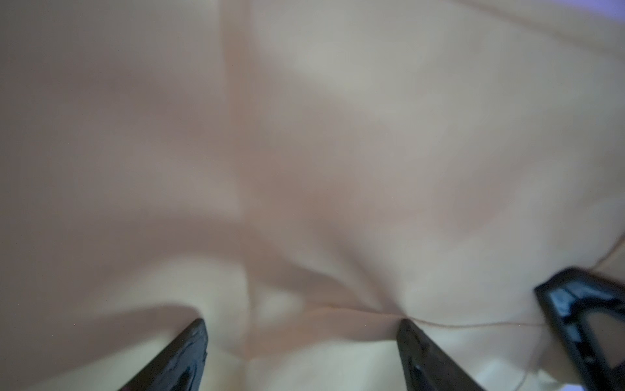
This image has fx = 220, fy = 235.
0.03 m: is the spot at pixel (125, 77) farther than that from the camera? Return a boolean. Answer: true
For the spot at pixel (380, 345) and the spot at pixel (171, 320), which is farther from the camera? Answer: the spot at pixel (380, 345)
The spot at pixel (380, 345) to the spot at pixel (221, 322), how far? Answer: around 0.076 m
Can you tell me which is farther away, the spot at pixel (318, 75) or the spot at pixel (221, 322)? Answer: the spot at pixel (221, 322)
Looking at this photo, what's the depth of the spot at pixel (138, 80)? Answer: around 0.068 m
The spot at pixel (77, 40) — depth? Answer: around 0.056 m
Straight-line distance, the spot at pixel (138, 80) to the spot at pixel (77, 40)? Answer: around 0.014 m
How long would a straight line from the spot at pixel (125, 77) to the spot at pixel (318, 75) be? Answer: around 0.059 m
